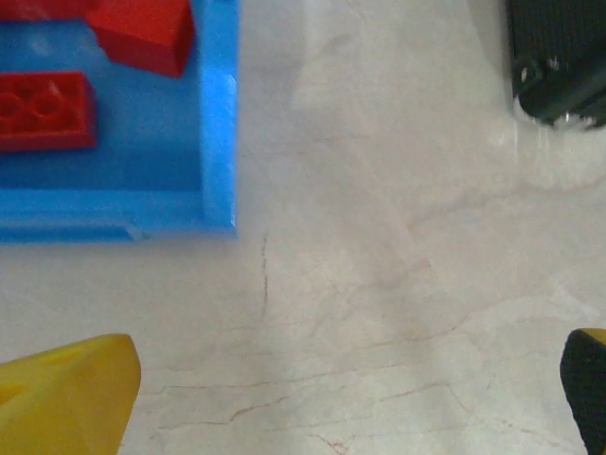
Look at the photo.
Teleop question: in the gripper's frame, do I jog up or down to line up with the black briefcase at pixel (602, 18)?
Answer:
up
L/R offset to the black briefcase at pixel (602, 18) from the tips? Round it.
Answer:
right by 13 cm
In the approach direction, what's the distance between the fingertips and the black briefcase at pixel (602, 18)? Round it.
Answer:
about 16 cm
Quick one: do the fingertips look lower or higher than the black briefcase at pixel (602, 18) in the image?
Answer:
lower
